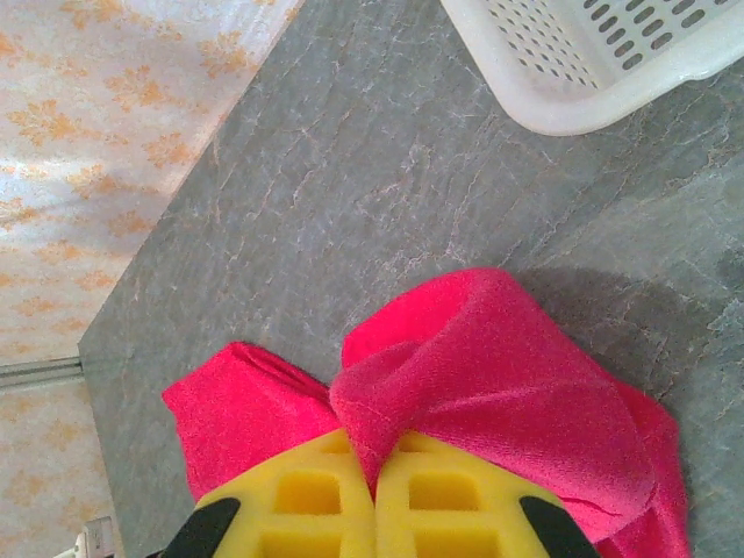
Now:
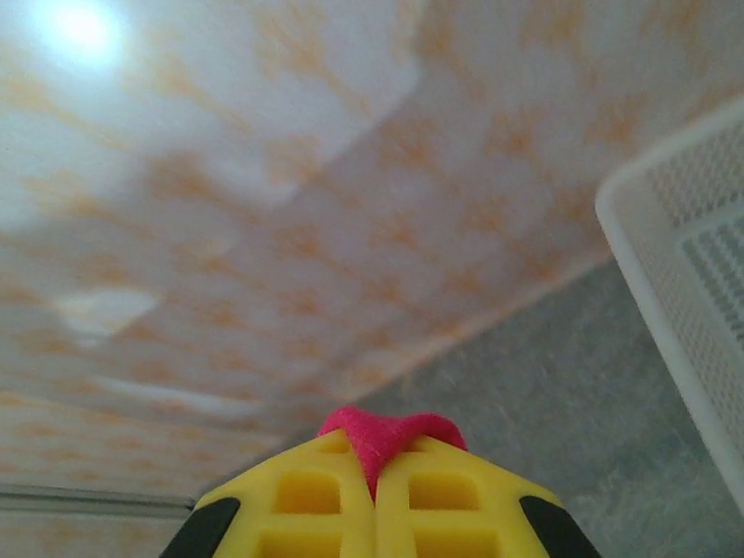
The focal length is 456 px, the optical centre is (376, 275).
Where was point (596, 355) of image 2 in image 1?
[385, 16]
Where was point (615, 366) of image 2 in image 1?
[404, 21]
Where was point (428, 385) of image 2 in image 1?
[235, 139]
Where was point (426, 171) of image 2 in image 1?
out of view
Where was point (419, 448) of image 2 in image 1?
on the gripper
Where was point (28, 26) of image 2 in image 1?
out of view
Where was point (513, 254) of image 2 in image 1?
out of view
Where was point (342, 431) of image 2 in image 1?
on the gripper
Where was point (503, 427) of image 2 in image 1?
[308, 148]
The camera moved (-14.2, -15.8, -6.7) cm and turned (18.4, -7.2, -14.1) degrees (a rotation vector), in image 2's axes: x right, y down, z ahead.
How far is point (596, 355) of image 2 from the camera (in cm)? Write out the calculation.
Same point in image 1: (385, 16)
Lens distortion: small
With the camera's turn undone = (385, 16) rotated by (-18.4, 7.2, 14.1) degrees = (479, 196)
Disparity in y = 196 - 355 = -159 px
Pixels from centre = 196 - 275 = -79 px
Depth = (focal length · move down - pixels from centre · move ahead) / disparity = (456 · (-15.8) - (-79) · (-6.7)) / (-159) = (-7204.8 - 529.3) / (-159) = -7734.1 / (-159) = 48.6 cm
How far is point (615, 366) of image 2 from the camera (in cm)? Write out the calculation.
Same point in image 1: (404, 21)
Lens distortion: small
With the camera's turn undone = (404, 21) rotated by (-18.4, 7.2, 14.1) degrees = (495, 204)
Disparity in y = 204 - 366 = -162 px
Pixels from centre = 204 - 275 = -71 px
Depth = (focal length · move down - pixels from centre · move ahead) / disparity = (456 · (-15.8) - (-71) · (-6.7)) / (-162) = (-7204.8 - 475.7) / (-162) = -7680.5 / (-162) = 47.4 cm
